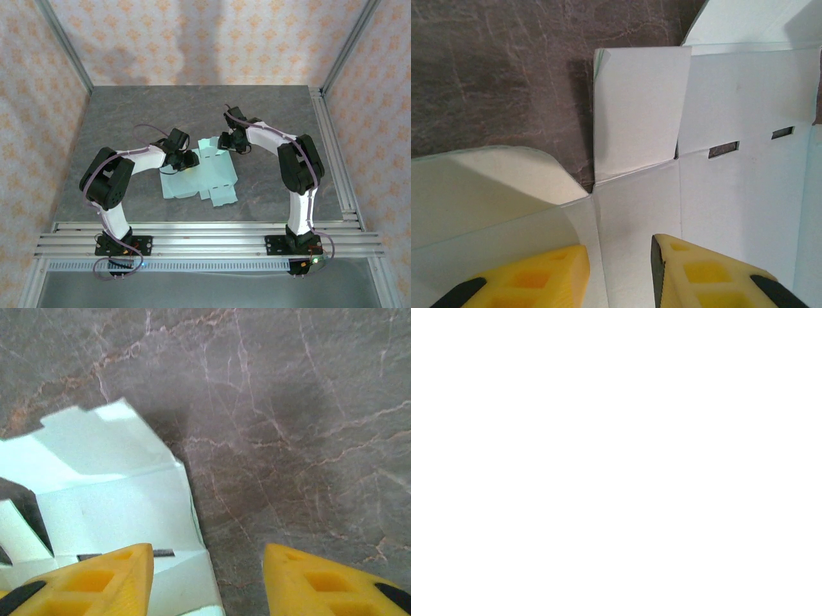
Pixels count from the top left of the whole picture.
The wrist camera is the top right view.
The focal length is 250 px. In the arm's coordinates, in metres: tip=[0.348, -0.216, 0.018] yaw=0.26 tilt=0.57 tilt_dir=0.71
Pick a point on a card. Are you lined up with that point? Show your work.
Card: pixel (745, 193)
Going straight down, the gripper lands at: (608, 239)
Offset right in the image ≈ 0.078 m
Offset up in the image ≈ 0.005 m
Image right, in the arm's axes = (cos(yaw), sin(yaw)) = (cos(0.26), sin(0.26)) = (0.966, 0.257)
Image up, in the arm's axes = (-sin(yaw), cos(yaw)) = (-0.257, 0.966)
Move = offset right × image right + offset up × image up = 0.078 × (0.966, 0.257) + 0.005 × (-0.257, 0.966) = (0.074, 0.025) m
New position = tip + move = (0.348, -0.216) + (0.074, 0.025) = (0.422, -0.191) m
Distance to move = √(0.074² + 0.025²) = 0.078 m
Lined up (within 0.02 m)? 0.078 ≥ 0.02, so no
